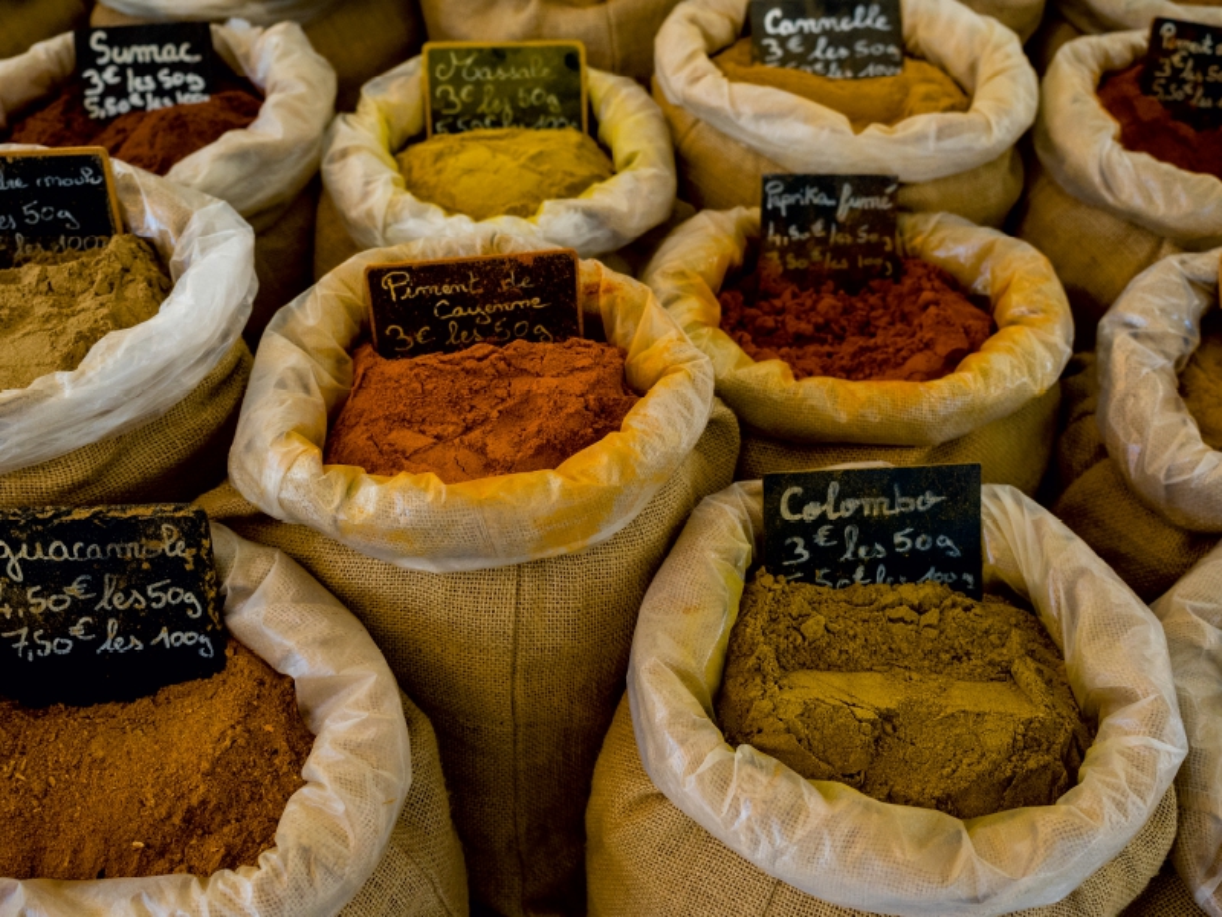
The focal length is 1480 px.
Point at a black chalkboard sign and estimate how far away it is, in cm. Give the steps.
Location: (876, 526)
Endpoints: (764, 524), (979, 528)
Size in pixels = √((979 - 764)² + (528 - 524)²) = 215 px
True size ≈ 14.1 cm
Distance from the camera = focal length × true size / size in pixels = 1480 × 14.1 / 215 = 97.1 cm
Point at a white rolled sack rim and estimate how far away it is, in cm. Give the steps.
Location: (472, 505)
Endpoints: (234, 440), (706, 422)
Size in pixels = √((706 - 234)² + (440 - 422)²) = 472 px
True size ≈ 29.2 cm
Distance from the camera = focal length × true size / size in pixels = 1480 × 29.2 / 472 = 91.6 cm
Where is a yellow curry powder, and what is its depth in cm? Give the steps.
Location: (854, 93)
Endpoints: (714, 60), (970, 106)
Size in pixels = √((970 - 714)² + (106 - 60)²) = 260 px
True size ≈ 23.0 cm
Distance from the camera = focal length × true size / size in pixels = 1480 × 23.0 / 260 = 130.9 cm
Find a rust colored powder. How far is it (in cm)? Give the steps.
Location: (481, 408)
Endpoints: (332, 430), (628, 390)
Size in pixels = √((628 - 332)² + (430 - 390)²) = 299 px
True size ≈ 19.7 cm
Distance from the camera = focal length × true size / size in pixels = 1480 × 19.7 / 299 = 97.5 cm
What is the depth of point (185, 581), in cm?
90.9
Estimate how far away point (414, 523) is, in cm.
87.9
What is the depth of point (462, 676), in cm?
98.0
